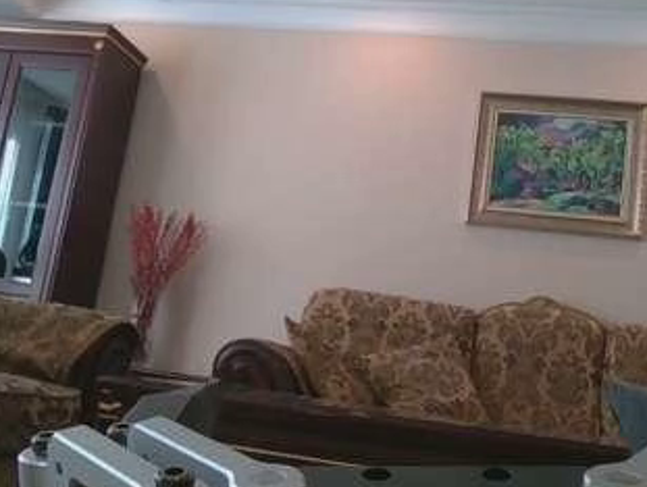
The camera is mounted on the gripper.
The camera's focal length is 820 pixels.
The z-distance from the camera to the surface at (80, 388) is 244 centimetres.
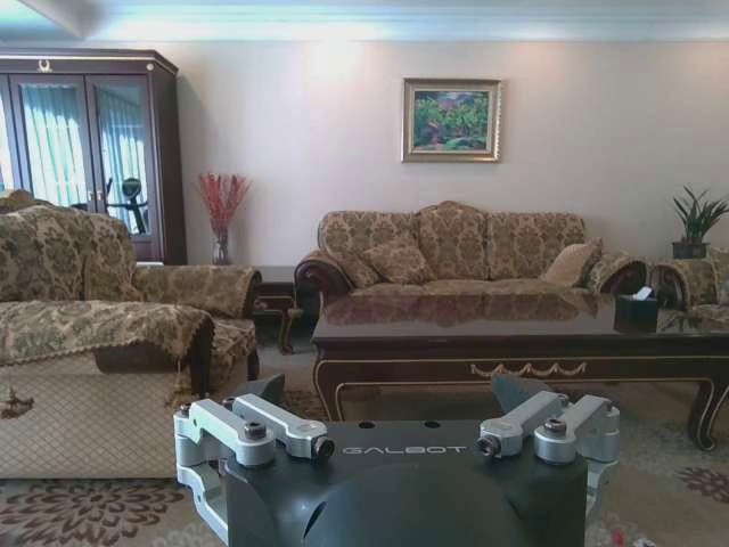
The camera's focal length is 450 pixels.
The z-distance from the camera to the surface at (688, 152) is 365 centimetres.
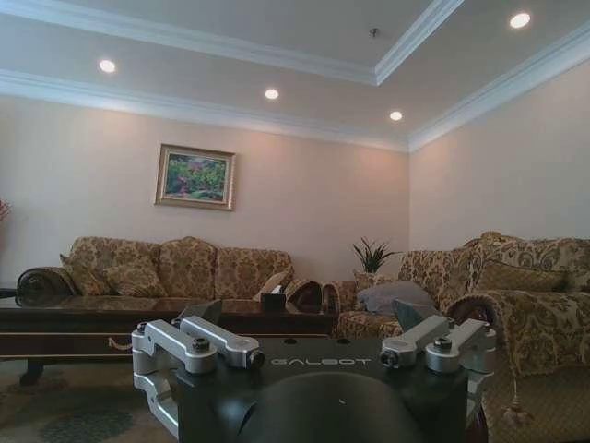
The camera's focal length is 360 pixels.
The z-distance from the camera to the surface at (136, 173) is 369 centimetres.
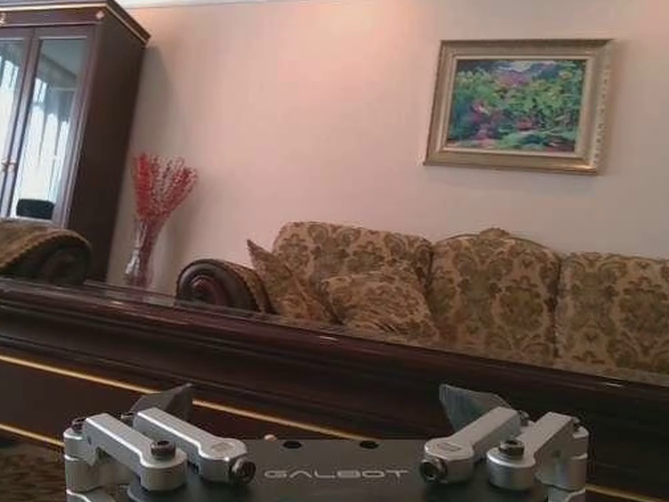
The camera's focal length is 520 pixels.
The z-distance from the camera to the surface at (608, 136) is 254 centimetres.
